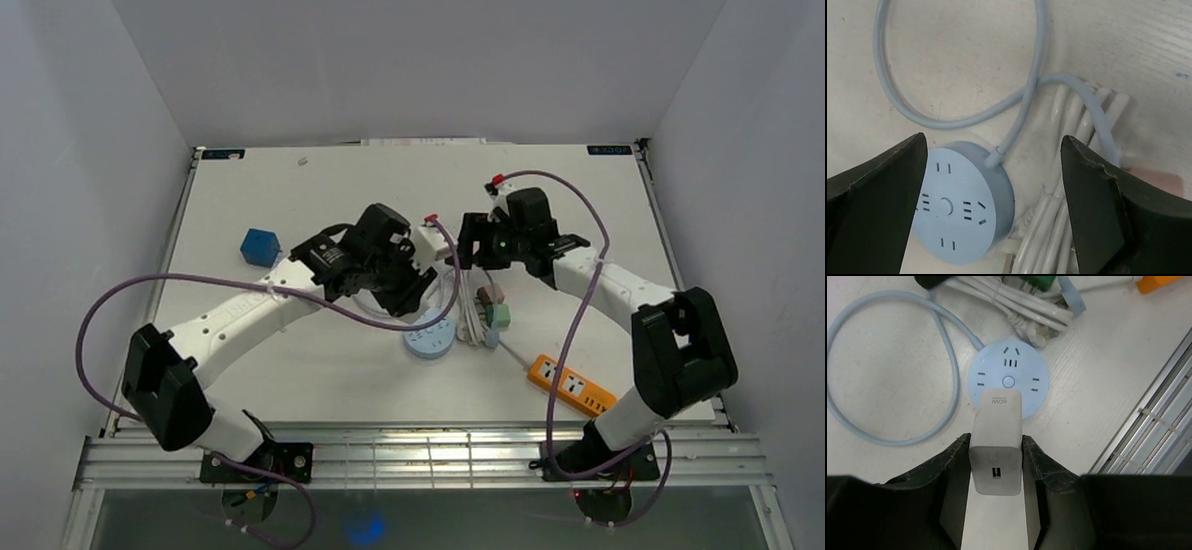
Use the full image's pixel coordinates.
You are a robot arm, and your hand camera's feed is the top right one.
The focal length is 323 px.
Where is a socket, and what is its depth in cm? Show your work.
Position in the image: (959, 209)
Edge pixels: (954, 262), (979, 146)
Apparent span = sqrt((979 - 954)^2 + (262 - 146)^2) = 119 px
Physical span: about 10.0 cm
Depth = focal length * physical span / apparent span = 323 * 10.0 / 119 = 27.1 cm
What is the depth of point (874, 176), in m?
0.094
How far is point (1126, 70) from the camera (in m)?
0.218
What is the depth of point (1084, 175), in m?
0.108
